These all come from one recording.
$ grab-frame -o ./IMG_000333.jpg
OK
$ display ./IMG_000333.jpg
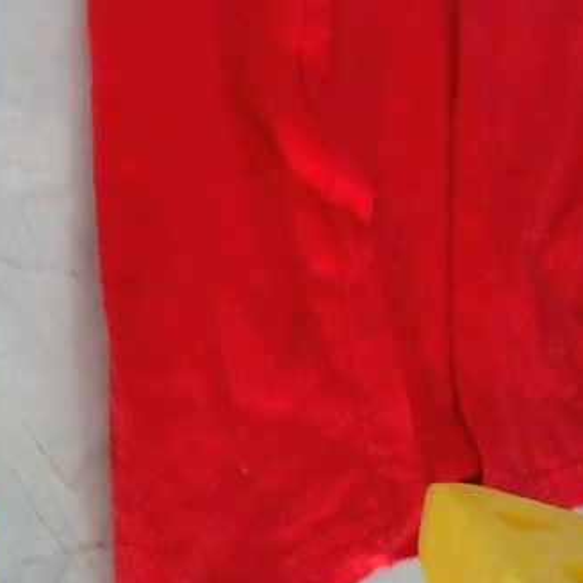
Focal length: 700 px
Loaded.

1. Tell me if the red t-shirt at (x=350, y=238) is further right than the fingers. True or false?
True.
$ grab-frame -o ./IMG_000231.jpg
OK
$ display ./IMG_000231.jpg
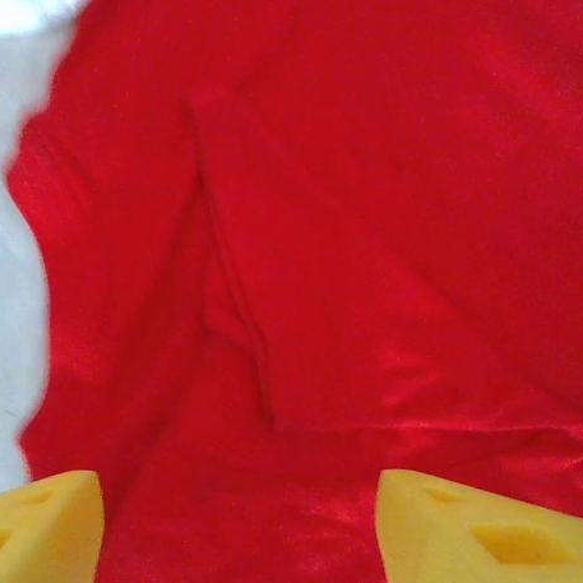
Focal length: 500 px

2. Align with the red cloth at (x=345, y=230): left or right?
Right.
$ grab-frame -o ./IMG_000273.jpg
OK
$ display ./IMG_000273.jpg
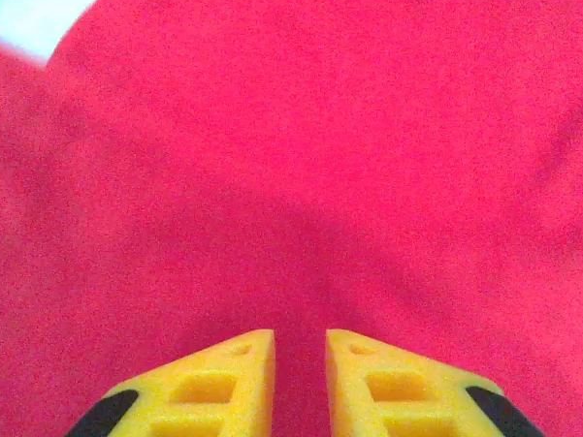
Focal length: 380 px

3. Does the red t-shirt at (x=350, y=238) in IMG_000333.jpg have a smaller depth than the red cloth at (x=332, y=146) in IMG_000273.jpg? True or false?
False.
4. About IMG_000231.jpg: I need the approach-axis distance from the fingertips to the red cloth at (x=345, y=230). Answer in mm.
164 millimeters.
